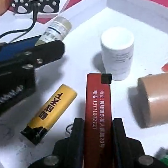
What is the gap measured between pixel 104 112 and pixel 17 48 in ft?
0.34

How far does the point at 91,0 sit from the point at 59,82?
0.15m

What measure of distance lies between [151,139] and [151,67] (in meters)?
0.10

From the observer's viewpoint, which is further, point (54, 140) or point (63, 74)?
point (63, 74)

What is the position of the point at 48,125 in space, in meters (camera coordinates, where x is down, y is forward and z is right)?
(0.044, 0.203, -0.038)

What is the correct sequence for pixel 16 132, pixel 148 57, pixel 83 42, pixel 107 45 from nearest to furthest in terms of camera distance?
pixel 107 45 → pixel 16 132 → pixel 148 57 → pixel 83 42

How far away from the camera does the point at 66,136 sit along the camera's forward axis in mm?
204

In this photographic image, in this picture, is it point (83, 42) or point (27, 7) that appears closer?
point (83, 42)

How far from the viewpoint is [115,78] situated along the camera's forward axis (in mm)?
230

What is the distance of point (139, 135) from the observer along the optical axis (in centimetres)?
19.0

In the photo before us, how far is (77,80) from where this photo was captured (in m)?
0.24

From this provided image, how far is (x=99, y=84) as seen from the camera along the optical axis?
0.14 metres

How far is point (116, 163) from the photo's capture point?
0.300ft

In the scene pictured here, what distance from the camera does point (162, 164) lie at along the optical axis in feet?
0.24

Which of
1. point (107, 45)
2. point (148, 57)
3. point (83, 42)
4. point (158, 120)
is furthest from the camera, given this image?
point (83, 42)

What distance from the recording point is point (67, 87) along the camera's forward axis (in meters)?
0.22

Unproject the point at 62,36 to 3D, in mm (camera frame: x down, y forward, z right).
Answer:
(-46, 184, -22)

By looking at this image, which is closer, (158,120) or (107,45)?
(158,120)

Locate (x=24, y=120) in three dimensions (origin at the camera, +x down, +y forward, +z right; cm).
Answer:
(4.4, 22.3, -7.2)

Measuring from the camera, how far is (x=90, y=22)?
0.31 m

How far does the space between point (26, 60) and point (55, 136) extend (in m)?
0.10

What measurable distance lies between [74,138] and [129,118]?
118 millimetres

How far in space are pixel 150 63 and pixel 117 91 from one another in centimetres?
6.2
